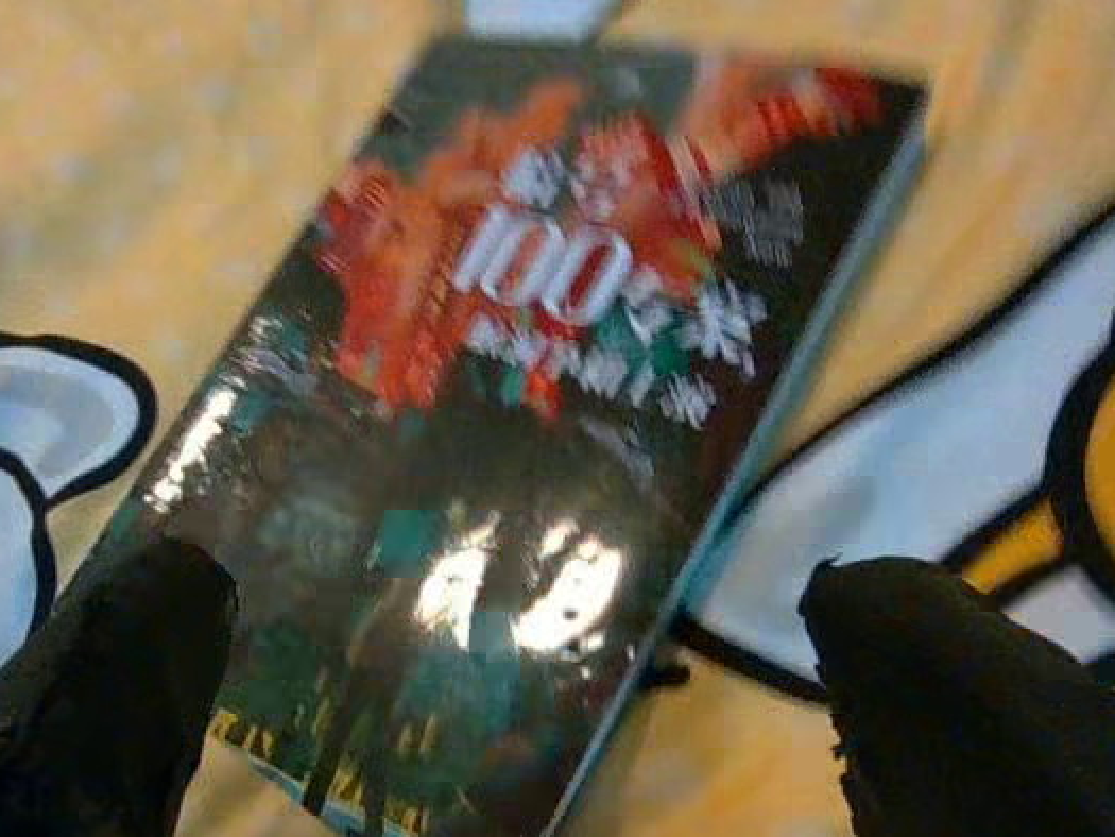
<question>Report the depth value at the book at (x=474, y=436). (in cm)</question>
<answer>Around 18.6 centimeters</answer>
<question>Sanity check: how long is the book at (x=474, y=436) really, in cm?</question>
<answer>Around 18.7 centimeters</answer>
